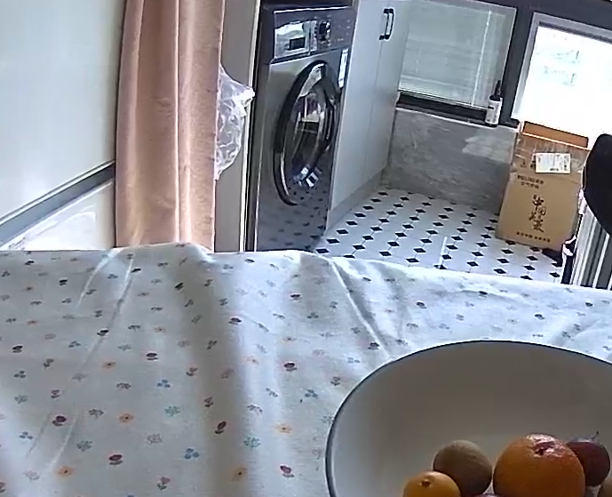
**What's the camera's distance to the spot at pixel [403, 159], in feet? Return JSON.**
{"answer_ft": 9.5}

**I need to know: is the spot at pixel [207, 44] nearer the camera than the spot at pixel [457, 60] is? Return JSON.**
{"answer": true}

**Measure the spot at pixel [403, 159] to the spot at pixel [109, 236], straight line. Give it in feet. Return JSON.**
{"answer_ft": 6.2}

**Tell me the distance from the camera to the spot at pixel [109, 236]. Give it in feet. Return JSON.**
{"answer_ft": 4.0}

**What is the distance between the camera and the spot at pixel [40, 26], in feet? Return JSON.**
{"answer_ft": 3.0}

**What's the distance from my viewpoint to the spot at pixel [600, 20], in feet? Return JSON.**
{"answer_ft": 7.9}

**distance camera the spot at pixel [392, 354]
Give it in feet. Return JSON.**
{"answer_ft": 1.3}

